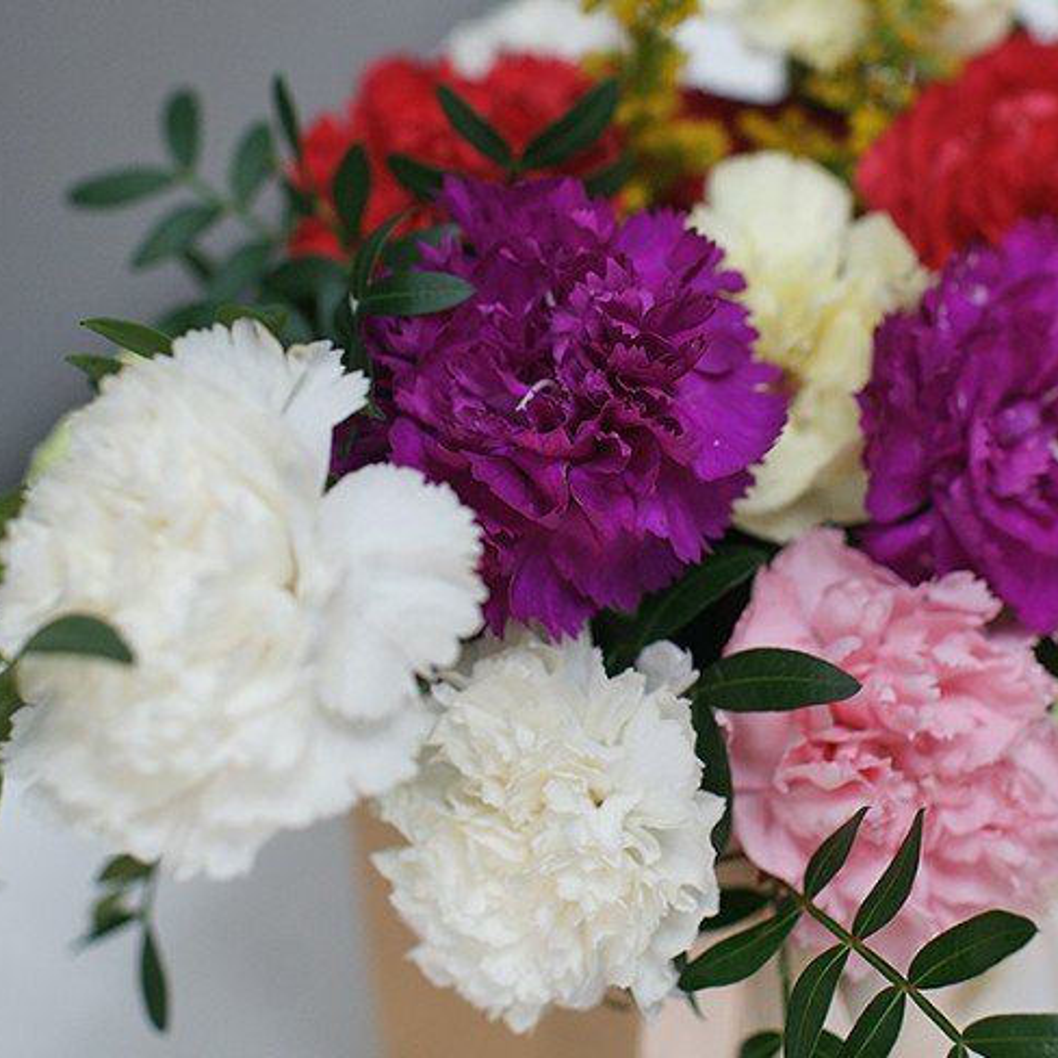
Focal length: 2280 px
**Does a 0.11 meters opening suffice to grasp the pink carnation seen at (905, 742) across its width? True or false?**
True

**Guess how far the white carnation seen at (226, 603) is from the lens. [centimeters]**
About 28.0 centimeters

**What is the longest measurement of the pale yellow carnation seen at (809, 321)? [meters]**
About 0.063 meters

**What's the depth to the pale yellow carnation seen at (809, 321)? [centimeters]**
About 39.4 centimeters

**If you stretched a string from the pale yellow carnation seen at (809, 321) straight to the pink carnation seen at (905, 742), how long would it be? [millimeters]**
About 83 millimeters

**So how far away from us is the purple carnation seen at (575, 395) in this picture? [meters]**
About 0.322 meters

